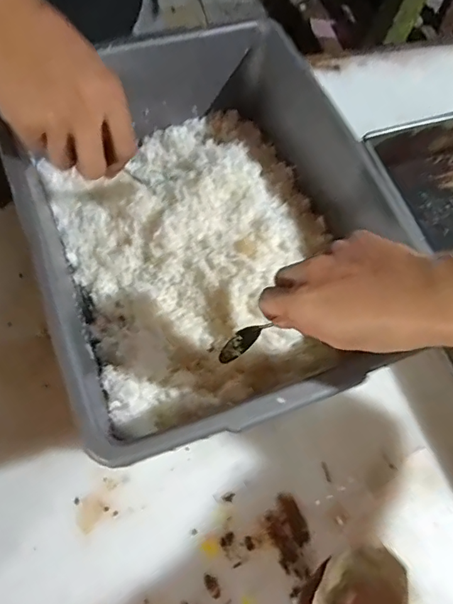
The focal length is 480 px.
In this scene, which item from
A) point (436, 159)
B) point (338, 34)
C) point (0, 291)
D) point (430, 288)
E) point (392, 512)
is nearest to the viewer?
point (430, 288)

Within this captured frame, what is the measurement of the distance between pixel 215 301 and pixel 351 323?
0.208 metres

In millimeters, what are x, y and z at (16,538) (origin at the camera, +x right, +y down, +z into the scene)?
(-177, 199, 393)

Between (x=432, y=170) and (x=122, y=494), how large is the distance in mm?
522

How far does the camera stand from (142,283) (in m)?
0.479

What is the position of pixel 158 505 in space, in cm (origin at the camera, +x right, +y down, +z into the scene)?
(-6.0, 17.9, 41.7)

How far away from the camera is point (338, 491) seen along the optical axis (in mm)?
440

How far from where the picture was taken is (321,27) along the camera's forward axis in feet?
6.646

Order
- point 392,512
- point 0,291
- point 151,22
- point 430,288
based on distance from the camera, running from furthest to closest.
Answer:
1. point 151,22
2. point 0,291
3. point 392,512
4. point 430,288

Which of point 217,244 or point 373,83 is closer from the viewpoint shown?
point 217,244

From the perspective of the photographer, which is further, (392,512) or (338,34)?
(338,34)

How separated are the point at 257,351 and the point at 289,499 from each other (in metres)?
0.136

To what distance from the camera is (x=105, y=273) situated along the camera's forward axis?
0.483 meters

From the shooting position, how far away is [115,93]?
0.375 metres

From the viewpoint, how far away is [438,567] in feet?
1.390

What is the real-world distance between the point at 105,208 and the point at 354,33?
2006 mm

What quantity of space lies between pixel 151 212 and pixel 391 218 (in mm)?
235

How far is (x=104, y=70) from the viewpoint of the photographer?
369 mm

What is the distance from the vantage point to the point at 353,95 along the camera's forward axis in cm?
67.5

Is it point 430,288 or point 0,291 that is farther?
point 0,291

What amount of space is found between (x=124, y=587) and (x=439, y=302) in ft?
1.087

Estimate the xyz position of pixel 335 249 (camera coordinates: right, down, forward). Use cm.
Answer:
(6.9, -3.3, 30.6)

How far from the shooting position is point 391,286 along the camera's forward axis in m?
0.279
